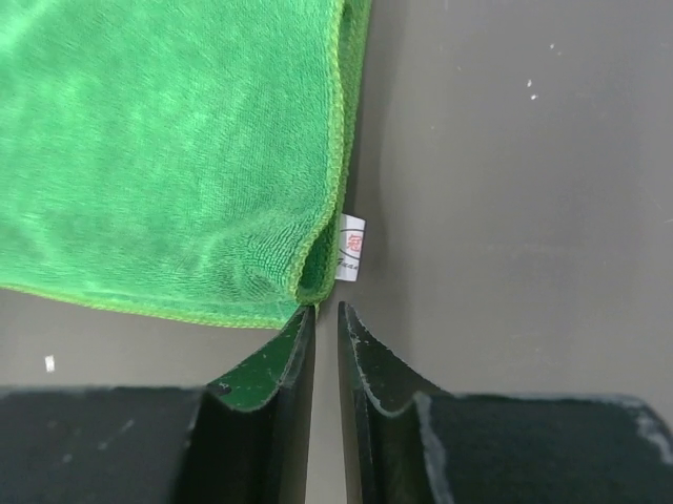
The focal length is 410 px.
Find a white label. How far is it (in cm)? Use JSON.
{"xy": [352, 257], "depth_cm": 16.5}
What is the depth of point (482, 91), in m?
0.15
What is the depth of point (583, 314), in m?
0.15
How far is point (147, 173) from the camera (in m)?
0.18
